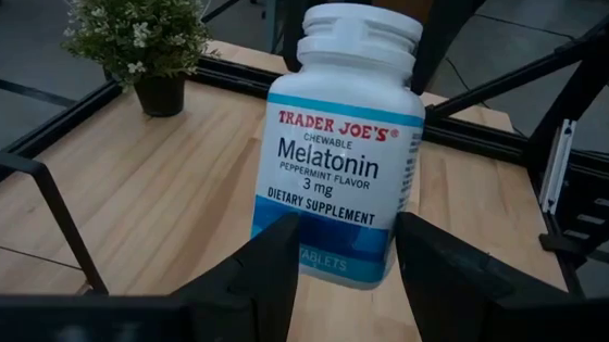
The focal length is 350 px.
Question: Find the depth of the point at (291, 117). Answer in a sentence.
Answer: The point at (291, 117) sits about 106 millimetres away.

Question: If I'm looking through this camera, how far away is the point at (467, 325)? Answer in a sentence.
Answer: I'd estimate 66 millimetres.

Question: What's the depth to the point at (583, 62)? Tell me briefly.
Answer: About 493 millimetres from the camera.

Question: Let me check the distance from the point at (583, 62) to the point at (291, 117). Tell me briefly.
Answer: 584 millimetres

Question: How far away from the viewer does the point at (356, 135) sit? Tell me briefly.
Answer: Somewhere near 101 millimetres.

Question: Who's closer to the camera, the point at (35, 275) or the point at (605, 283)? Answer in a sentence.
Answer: The point at (35, 275) is closest.

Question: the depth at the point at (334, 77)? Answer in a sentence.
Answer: Its depth is about 101 millimetres.

